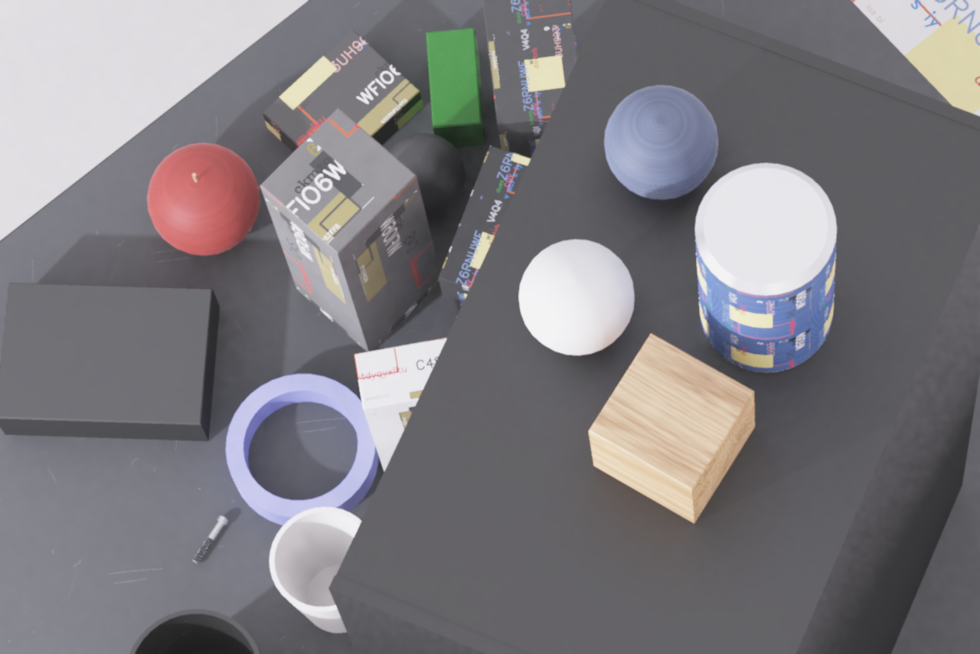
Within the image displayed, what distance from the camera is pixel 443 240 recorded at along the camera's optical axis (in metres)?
2.56

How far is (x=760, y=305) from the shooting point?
70.18 inches

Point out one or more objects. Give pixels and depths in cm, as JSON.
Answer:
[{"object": "ball", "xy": [661, 142], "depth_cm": 186.5}]

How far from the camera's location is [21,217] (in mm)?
3118

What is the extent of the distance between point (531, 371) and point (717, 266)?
6.06 inches

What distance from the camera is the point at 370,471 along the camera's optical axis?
249.2cm

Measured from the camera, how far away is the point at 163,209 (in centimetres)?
252.2

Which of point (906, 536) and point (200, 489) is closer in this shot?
point (906, 536)

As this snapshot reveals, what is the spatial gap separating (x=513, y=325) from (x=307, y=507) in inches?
24.13

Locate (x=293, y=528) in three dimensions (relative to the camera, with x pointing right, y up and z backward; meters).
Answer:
(-0.125, -0.128, -2.415)

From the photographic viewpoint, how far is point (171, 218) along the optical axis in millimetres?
2520

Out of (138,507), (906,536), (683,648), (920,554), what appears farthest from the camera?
(138,507)

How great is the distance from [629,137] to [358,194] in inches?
20.54

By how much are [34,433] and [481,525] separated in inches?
28.92

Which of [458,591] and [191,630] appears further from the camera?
[191,630]

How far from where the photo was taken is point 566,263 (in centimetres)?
184.7

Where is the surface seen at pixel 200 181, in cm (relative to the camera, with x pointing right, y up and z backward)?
(-19.2, 9.6, -251.6)

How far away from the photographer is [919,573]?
2421 millimetres
